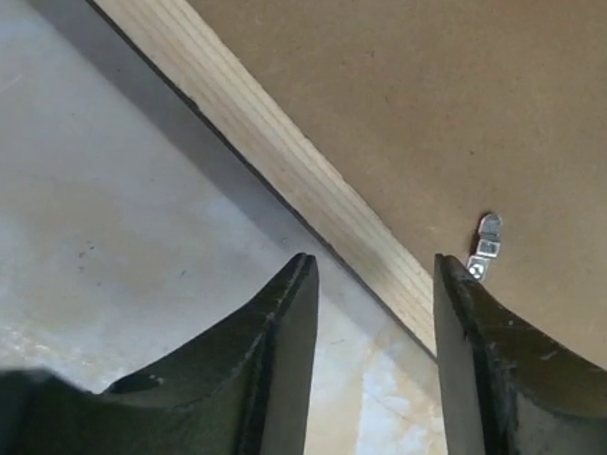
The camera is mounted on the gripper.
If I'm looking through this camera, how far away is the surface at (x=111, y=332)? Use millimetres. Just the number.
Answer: 164
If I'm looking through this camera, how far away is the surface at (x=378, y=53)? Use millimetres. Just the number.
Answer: 156
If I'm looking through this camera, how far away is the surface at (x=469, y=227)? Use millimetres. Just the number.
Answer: 180
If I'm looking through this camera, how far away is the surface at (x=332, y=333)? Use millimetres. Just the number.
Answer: 185
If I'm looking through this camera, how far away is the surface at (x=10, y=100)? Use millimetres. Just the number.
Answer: 143
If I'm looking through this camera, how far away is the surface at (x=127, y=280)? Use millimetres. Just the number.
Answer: 162
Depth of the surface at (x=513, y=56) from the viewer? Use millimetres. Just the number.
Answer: 169
